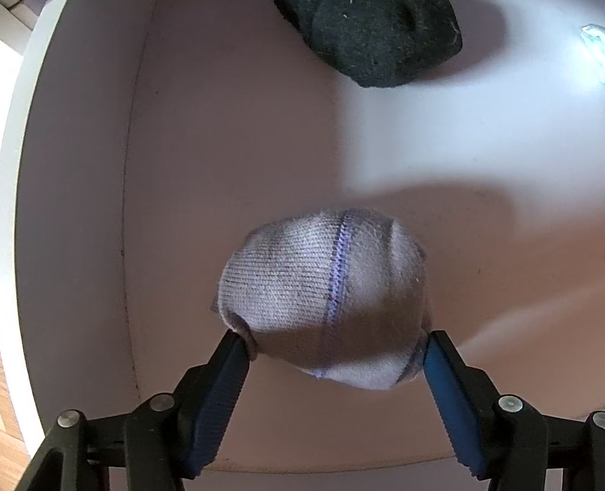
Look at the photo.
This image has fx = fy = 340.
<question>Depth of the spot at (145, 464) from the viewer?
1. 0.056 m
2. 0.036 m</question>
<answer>1</answer>
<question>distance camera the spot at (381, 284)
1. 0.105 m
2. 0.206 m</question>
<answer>1</answer>
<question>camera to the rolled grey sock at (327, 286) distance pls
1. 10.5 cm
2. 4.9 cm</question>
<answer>1</answer>
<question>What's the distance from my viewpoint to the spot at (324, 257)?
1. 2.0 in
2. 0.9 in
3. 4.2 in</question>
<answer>3</answer>
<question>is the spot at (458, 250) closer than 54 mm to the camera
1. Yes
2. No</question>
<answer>2</answer>
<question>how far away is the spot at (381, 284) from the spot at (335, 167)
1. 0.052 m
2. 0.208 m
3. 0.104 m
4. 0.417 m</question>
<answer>1</answer>
